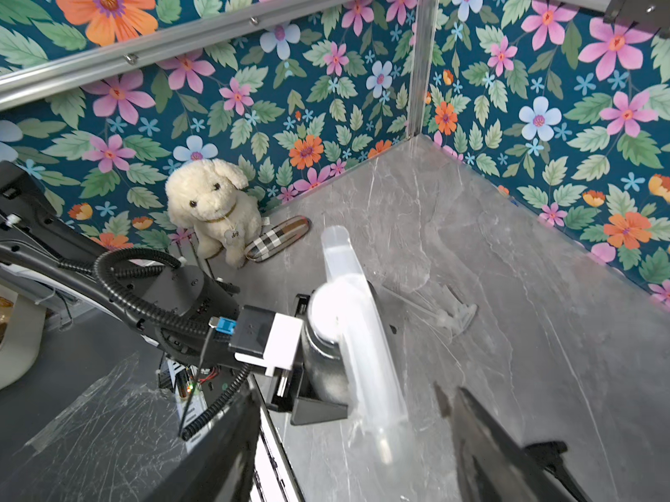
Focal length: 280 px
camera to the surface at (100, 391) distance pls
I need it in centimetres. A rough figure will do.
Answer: I'd estimate 55 centimetres.
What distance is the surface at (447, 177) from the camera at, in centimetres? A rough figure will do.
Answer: 77 centimetres from the camera.
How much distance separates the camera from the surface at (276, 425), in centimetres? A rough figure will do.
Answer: About 49 centimetres.
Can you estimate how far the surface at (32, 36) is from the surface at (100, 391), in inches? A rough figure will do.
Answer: Approximately 21 inches.
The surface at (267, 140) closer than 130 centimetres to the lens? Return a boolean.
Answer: True
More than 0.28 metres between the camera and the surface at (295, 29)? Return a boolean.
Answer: True
